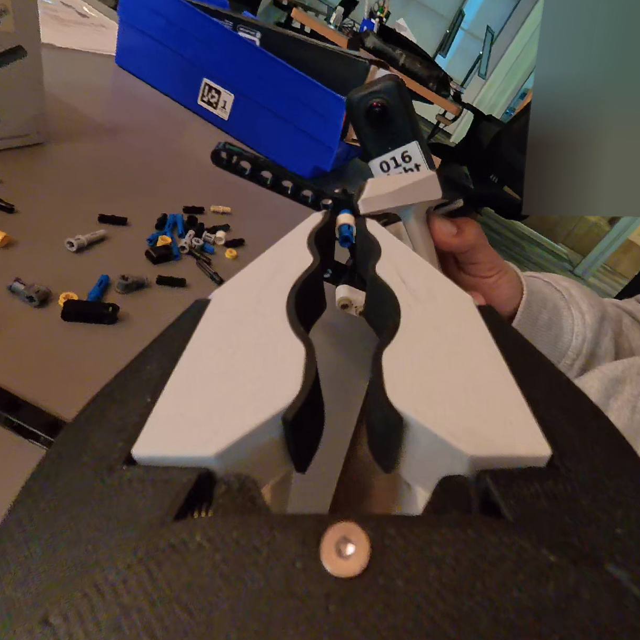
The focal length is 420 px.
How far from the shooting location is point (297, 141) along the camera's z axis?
0.439 metres

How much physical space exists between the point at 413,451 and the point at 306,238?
66 mm

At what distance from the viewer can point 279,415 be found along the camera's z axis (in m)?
0.074

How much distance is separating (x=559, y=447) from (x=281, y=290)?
6.2 cm

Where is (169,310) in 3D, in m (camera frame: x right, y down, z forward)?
(-0.082, -0.008, 0.244)

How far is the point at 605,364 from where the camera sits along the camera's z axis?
0.299 metres

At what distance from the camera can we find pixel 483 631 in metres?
0.048

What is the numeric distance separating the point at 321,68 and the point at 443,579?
0.498m

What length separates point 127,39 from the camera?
17.62 inches

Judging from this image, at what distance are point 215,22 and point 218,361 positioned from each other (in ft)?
1.479

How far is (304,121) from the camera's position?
0.422 metres

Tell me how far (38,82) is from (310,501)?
30.9 centimetres

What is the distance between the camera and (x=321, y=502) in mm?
202

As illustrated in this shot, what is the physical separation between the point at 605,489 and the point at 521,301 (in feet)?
0.851

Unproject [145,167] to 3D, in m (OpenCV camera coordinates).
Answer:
(-0.140, -0.125, 0.339)

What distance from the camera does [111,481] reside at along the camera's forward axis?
0.221 ft

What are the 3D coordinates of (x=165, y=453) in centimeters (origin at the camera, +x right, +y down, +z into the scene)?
(-2.3, 1.9, 7.0)

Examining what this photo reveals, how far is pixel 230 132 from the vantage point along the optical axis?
1.528ft
